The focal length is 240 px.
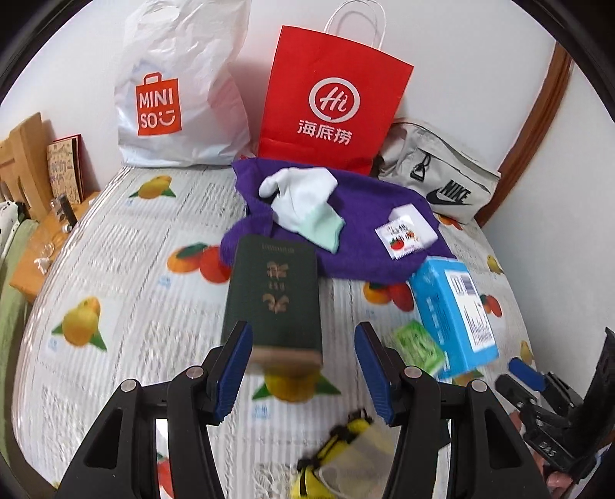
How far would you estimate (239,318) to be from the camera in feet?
0.56

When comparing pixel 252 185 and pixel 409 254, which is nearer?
pixel 252 185

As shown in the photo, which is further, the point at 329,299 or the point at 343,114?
the point at 343,114

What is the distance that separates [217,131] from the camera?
12.27 inches

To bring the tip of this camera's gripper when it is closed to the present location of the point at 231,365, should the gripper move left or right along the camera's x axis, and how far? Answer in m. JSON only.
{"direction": "left", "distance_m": 0.028}

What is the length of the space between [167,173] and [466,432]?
18.29 inches

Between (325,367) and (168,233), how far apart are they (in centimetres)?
25.2

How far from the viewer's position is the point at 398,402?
66mm

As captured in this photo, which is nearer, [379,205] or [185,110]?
[185,110]

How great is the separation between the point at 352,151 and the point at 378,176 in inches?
5.06

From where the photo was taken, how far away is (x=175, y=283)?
0.24 meters

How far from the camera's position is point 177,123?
0.26 metres

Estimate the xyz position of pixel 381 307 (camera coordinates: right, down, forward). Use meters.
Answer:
(0.100, 0.052, 0.289)

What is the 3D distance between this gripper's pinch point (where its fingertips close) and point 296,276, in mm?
81

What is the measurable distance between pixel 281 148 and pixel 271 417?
0.42 meters

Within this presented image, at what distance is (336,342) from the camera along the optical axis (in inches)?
9.70

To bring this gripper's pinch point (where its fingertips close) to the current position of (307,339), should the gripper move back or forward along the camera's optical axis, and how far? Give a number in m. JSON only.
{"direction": "forward", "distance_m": 0.044}

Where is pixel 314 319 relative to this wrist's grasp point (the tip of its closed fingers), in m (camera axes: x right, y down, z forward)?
(0.009, 0.008, 0.057)

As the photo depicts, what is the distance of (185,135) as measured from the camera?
0.29 metres

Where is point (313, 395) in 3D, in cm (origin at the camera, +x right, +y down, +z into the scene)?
(0.9, 12.5, 20.5)

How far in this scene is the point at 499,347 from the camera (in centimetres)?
29.5

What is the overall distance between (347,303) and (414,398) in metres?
0.22

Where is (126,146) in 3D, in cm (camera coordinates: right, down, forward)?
(-32.6, -22.1, 30.0)

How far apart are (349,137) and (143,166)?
38.3cm

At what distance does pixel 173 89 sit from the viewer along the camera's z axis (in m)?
0.22

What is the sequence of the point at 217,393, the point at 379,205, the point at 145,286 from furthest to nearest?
the point at 379,205 → the point at 145,286 → the point at 217,393

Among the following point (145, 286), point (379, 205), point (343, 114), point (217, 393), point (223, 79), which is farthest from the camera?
point (379, 205)
